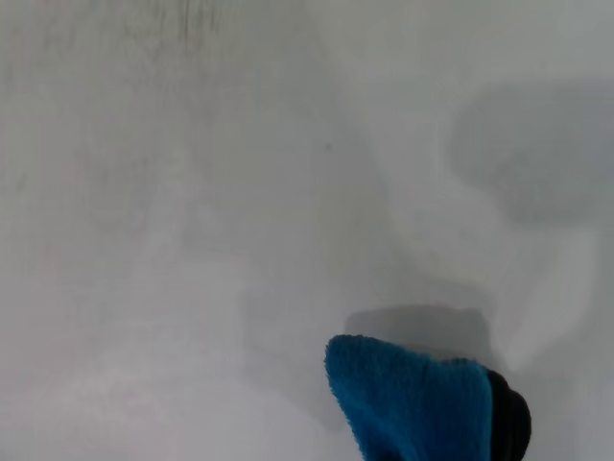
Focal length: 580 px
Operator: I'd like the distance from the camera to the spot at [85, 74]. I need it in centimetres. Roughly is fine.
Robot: 22 centimetres
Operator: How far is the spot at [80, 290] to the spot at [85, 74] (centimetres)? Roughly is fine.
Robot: 8 centimetres
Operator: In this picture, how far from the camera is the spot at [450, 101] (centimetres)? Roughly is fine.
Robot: 22 centimetres
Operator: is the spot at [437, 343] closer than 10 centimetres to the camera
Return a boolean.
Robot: False
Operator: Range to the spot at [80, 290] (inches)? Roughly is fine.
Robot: 9 inches
